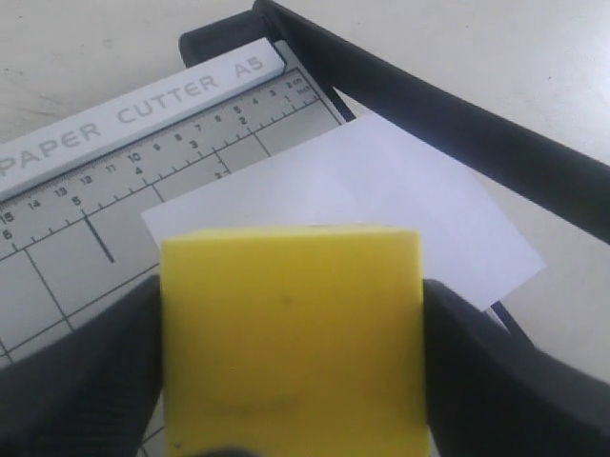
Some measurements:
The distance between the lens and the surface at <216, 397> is 6.4 cm.
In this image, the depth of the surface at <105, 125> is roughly 19.1 cm.
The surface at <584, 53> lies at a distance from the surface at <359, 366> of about 35.4 cm.
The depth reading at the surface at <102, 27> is 26.5 cm.
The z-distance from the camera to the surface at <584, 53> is 33.9 cm.
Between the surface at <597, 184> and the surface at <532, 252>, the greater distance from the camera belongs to the surface at <532, 252>.
